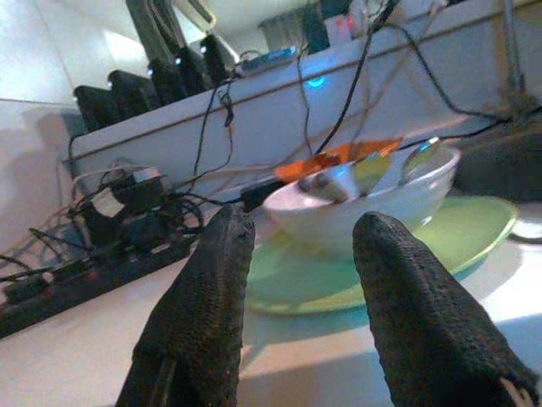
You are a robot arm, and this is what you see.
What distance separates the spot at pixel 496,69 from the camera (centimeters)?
61.4 cm.
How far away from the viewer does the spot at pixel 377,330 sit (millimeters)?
83 mm.
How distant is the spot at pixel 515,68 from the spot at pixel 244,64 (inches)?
18.6 in.
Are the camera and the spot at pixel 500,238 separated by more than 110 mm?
Yes.
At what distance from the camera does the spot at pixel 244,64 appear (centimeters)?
61.1 cm.
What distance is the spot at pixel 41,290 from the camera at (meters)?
0.426 m.
